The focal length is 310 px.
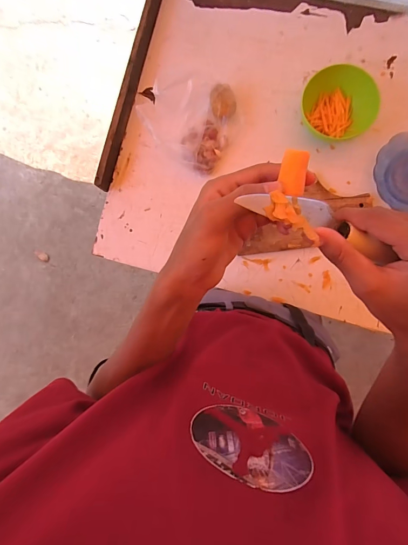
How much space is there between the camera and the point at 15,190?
1.531 meters

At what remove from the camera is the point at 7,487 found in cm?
18.7

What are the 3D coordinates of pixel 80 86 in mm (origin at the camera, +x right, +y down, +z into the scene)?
(-610, -915, 1513)

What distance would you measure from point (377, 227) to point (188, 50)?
69.9 cm

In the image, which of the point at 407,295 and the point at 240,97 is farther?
the point at 240,97

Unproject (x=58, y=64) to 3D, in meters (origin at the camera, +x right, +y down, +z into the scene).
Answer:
(-0.733, -1.047, 1.540)

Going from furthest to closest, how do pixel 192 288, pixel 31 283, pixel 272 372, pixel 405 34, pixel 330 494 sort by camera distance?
pixel 31 283, pixel 405 34, pixel 272 372, pixel 192 288, pixel 330 494

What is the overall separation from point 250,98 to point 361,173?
303 mm

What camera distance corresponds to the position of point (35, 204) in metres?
1.519

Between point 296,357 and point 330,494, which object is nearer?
point 330,494

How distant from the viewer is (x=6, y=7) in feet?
5.131

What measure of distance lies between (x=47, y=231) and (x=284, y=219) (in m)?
1.528

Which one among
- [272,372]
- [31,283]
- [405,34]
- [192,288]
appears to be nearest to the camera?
[192,288]

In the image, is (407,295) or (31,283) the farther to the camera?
(31,283)

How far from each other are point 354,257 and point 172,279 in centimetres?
14.3

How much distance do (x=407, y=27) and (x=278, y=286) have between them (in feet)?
2.099

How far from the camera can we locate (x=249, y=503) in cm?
18.6

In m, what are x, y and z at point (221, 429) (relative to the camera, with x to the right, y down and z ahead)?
(0.013, 0.122, 0.243)

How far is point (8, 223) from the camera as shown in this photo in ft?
4.990

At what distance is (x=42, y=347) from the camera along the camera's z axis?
1467 millimetres

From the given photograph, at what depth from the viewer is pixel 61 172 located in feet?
4.955

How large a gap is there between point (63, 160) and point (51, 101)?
0.315m

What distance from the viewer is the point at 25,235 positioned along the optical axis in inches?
59.69
